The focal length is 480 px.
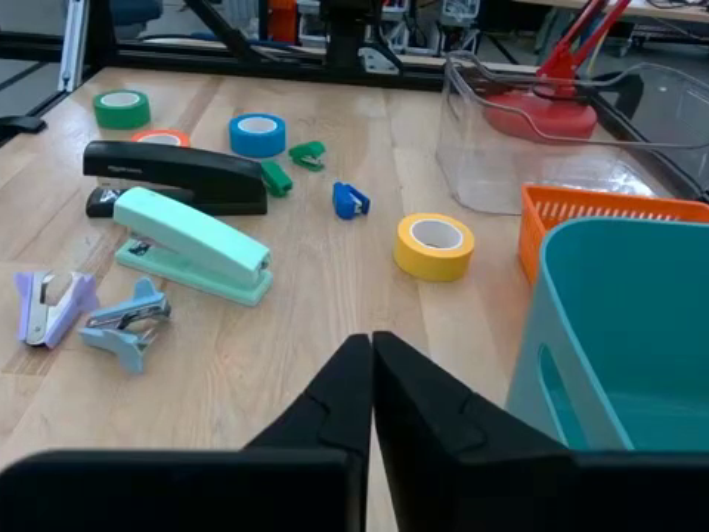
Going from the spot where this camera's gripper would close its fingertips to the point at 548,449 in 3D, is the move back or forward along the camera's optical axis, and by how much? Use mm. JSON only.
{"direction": "back", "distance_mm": 51}

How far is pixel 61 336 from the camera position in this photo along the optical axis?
29.2 cm

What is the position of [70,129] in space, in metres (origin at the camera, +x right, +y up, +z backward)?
(-0.325, 0.156, -0.520)

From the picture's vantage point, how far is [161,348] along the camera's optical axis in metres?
0.295

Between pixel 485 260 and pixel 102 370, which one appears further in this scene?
pixel 485 260

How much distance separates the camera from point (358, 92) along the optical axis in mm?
702

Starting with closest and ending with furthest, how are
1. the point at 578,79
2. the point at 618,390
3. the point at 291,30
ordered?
1. the point at 618,390
2. the point at 578,79
3. the point at 291,30

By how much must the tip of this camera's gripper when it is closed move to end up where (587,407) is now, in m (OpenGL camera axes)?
(0.072, -0.027, -0.050)

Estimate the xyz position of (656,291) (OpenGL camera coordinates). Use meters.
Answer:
(0.161, -0.014, -0.265)

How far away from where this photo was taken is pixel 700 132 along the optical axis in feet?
1.720

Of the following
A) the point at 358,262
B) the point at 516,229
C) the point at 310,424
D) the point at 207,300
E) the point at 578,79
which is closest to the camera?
the point at 310,424

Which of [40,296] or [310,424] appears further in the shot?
[40,296]

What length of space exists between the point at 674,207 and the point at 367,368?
1.314 feet

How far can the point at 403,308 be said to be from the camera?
349 mm

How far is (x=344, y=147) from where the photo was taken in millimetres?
550

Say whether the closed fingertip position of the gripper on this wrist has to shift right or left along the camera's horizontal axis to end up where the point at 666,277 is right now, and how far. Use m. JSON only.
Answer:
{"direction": "right", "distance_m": 0.161}

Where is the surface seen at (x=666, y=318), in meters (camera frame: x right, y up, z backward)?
(0.172, -0.029, -0.274)

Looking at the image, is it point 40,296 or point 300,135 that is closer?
point 40,296

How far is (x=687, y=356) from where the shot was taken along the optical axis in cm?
28.7

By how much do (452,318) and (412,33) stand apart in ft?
7.076

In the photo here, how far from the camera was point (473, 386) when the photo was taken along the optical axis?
0.986 ft

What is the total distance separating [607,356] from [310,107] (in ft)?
1.599

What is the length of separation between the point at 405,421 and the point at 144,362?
0.825ft

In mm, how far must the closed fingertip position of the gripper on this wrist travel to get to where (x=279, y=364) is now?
198

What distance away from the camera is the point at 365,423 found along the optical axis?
0.211 feet

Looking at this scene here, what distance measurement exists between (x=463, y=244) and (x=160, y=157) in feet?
0.837

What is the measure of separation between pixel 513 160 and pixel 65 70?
0.579m
